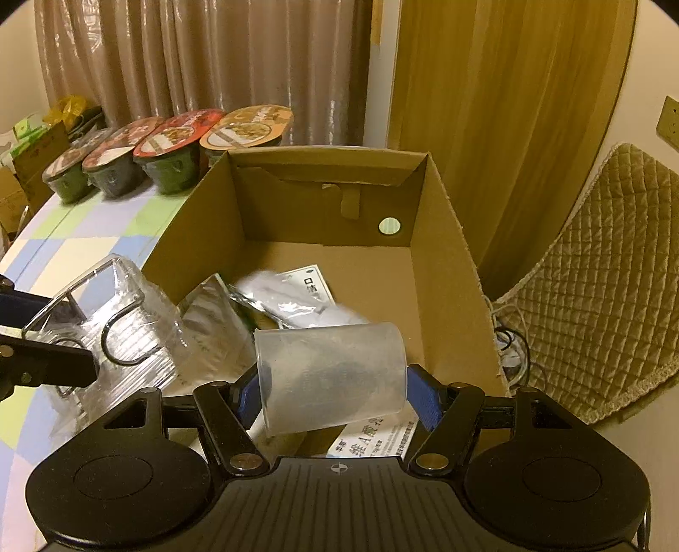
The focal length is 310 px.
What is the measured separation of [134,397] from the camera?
77 millimetres

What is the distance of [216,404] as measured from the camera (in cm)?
8.3

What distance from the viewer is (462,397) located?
0.293 ft

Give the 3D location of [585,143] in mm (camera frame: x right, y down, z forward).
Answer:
(557, -343, 491)

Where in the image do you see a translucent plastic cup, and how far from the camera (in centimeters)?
(331,374), 13.6 centimeters

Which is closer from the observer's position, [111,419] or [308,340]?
[111,419]

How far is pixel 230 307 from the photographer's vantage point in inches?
9.86

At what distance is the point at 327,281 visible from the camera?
35.3 cm

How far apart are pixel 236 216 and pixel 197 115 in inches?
12.85

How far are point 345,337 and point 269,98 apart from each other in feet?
4.794

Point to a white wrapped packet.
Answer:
[297, 297]

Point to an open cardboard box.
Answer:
(450, 255)

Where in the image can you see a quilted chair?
(603, 276)

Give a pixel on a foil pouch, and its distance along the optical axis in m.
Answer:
[212,314], 0.227 m

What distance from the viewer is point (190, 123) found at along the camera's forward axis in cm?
46.3

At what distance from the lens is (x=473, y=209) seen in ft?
2.210

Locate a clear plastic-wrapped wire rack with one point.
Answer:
[119, 331]

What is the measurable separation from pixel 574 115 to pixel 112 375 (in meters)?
0.802

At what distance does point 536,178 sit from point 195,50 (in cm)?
141.9

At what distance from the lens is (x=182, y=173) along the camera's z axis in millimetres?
444

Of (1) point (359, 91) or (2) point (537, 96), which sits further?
(1) point (359, 91)

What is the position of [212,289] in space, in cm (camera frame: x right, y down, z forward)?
(-10.4, -0.5, 25.1)

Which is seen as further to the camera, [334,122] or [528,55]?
[334,122]
